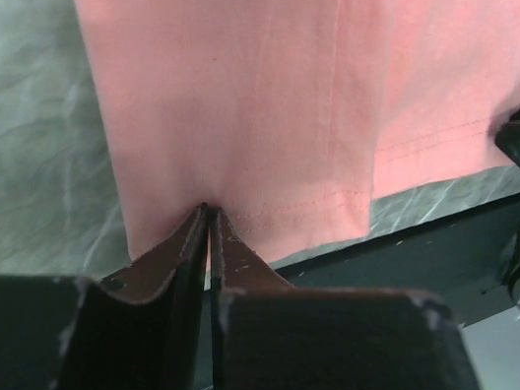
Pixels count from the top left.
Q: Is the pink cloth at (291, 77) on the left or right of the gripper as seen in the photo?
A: right
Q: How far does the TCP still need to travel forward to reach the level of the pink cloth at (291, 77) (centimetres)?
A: 3.5 cm
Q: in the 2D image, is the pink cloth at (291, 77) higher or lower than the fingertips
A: higher
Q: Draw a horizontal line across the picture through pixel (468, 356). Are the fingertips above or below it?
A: above
